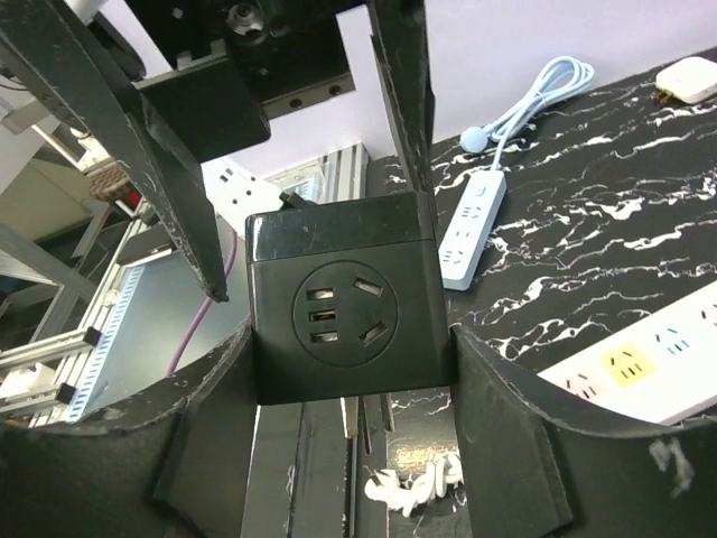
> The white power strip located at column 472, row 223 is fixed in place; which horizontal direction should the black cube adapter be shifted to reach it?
Right
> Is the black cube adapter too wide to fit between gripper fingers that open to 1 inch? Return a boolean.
True
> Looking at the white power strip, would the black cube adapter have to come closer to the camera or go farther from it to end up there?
Farther
